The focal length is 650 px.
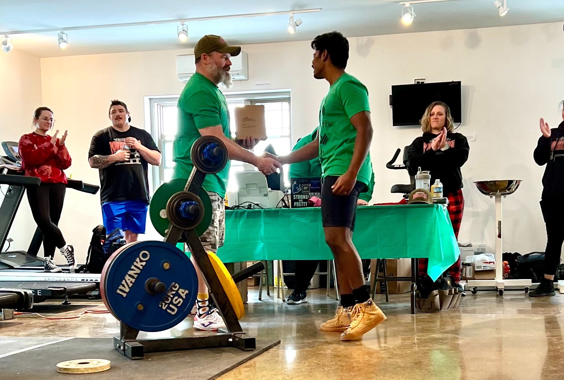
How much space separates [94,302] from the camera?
17.7ft

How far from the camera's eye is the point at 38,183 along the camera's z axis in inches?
212

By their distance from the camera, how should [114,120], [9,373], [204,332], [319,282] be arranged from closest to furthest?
[9,373], [204,332], [114,120], [319,282]

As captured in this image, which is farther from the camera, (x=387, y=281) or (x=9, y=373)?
(x=387, y=281)

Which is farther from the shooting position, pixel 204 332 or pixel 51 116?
pixel 51 116

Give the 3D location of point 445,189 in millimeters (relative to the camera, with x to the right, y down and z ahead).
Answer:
(1219, -2, 4854)

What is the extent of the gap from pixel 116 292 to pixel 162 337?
59 cm

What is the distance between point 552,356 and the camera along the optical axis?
2655mm

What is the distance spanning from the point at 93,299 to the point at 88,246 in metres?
2.92

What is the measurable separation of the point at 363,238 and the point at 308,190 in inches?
20.7

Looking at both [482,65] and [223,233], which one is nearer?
[223,233]

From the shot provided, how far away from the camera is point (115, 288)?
104 inches

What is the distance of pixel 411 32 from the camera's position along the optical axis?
7.65 meters

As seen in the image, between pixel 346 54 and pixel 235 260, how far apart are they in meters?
1.65

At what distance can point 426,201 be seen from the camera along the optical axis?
4130 mm

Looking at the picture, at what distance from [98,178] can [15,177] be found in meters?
3.26

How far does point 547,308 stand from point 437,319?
3.24ft

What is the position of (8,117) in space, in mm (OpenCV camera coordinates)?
(-3323, -881, 7928)

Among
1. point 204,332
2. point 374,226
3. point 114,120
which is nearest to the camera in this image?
point 204,332

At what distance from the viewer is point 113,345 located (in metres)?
2.96

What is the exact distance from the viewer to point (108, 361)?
2.53 metres

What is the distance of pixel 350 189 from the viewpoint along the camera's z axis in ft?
10.3

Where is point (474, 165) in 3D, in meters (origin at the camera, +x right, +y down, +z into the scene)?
(2.20, -0.29, 7.44)
